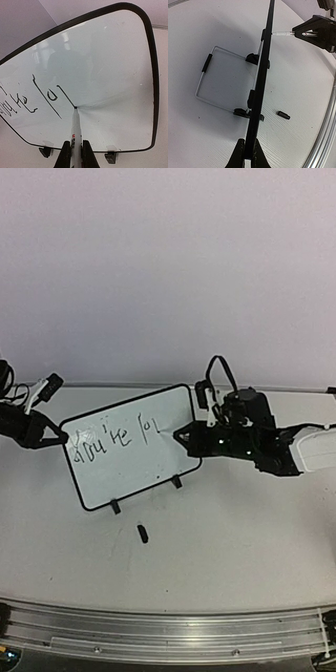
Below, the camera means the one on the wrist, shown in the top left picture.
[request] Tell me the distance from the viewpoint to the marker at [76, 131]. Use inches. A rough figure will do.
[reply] roughly 4 in
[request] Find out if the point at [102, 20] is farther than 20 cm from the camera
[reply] no
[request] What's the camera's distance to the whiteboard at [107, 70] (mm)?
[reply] roughly 104 mm
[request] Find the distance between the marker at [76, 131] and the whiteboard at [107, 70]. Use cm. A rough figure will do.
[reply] roughly 6 cm
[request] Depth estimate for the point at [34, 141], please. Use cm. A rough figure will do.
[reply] roughly 25 cm
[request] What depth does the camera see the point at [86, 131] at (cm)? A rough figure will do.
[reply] roughly 17 cm
